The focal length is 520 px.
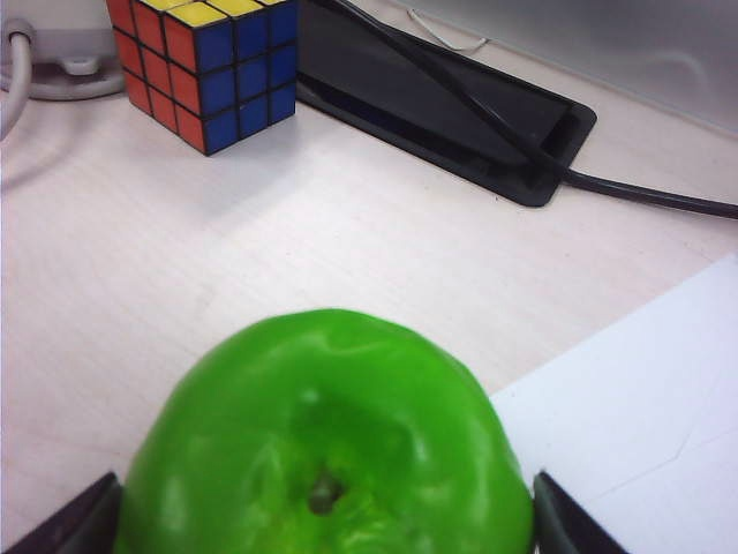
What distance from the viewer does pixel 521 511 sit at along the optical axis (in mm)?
85

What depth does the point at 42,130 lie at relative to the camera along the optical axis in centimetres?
23.3

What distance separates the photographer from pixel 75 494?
0.139m

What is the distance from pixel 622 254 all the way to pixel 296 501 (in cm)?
19.9

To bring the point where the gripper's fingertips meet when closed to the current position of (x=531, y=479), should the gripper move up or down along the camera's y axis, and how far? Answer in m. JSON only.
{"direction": "down", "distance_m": 0.024}

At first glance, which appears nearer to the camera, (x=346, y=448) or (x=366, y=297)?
(x=346, y=448)

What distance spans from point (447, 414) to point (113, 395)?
11.5 centimetres

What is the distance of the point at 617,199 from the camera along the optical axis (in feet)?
0.851

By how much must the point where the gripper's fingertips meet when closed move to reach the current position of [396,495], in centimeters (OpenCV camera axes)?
(1.2, -0.3, -1.5)

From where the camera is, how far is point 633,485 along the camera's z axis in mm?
162

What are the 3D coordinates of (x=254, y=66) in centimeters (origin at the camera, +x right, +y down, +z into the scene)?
(-5.2, -9.0, 22.7)

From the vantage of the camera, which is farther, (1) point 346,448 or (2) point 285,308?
(2) point 285,308

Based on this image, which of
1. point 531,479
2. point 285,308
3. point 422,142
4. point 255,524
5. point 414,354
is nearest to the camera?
point 255,524

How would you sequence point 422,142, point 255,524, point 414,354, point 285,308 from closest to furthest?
1. point 255,524
2. point 414,354
3. point 285,308
4. point 422,142

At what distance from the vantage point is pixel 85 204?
8.18 inches

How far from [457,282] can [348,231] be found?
0.163ft

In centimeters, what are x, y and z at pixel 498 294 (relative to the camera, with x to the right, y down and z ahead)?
(4.8, 0.8, 20.7)

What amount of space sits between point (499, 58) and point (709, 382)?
241 millimetres

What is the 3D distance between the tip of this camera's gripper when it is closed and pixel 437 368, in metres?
0.028

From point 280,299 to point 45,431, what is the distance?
0.080 m

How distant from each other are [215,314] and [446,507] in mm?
124

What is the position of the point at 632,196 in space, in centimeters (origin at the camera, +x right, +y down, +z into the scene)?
(12.6, -3.8, 25.8)

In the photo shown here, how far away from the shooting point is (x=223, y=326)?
0.180 m

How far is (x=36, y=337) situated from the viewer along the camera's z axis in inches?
6.58

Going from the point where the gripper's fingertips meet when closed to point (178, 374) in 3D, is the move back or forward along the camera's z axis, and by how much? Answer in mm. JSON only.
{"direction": "forward", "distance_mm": 70}

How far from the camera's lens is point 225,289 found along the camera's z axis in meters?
0.190

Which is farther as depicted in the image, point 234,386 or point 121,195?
point 121,195
